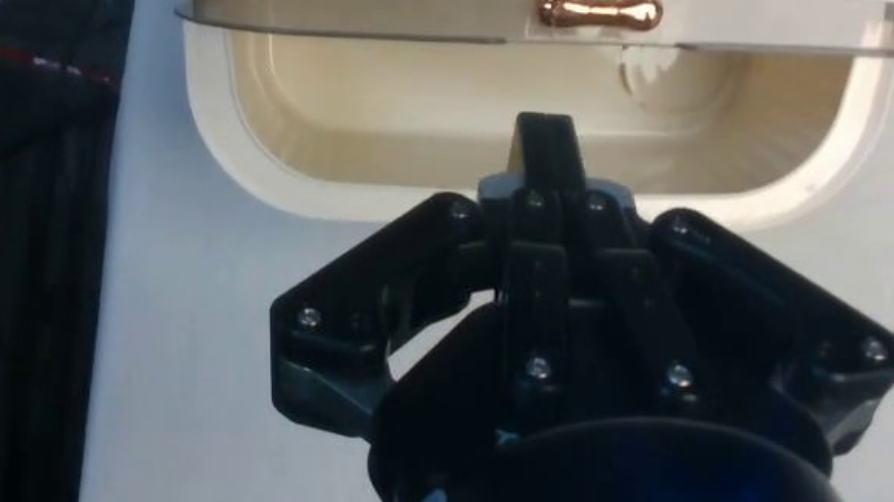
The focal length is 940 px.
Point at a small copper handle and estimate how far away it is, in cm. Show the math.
Location: (632, 10)
Edge pixels: (537, 8), (663, 11)
Apparent size = √((663 - 537)² + (11 - 8)²) = 126 px
Real size ≈ 4.3 cm
Depth = focal length × real size / apparent size = 940 × 4.3 / 126 = 32.1 cm
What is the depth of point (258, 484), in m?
0.71
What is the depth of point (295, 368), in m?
0.16
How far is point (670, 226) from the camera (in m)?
0.18
